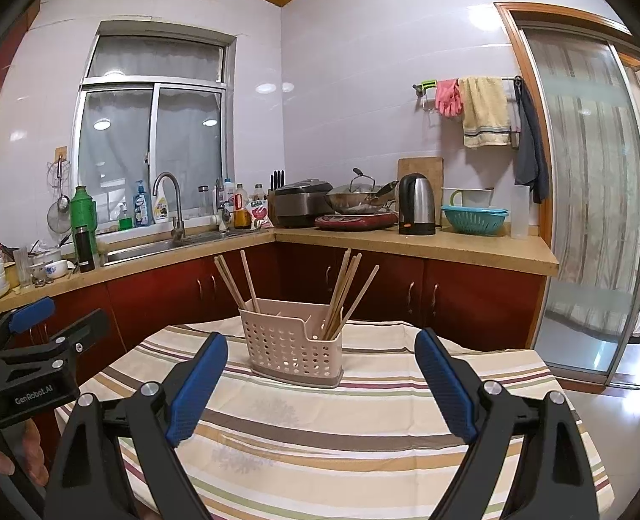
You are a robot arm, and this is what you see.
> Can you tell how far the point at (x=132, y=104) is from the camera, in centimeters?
113 centimeters
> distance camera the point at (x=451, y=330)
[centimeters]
72 centimeters
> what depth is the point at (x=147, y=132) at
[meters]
1.25 meters
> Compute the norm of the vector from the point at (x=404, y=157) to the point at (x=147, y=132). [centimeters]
160 centimeters
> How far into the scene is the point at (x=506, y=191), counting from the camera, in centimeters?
95 centimeters
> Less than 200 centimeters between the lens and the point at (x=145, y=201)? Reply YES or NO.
YES
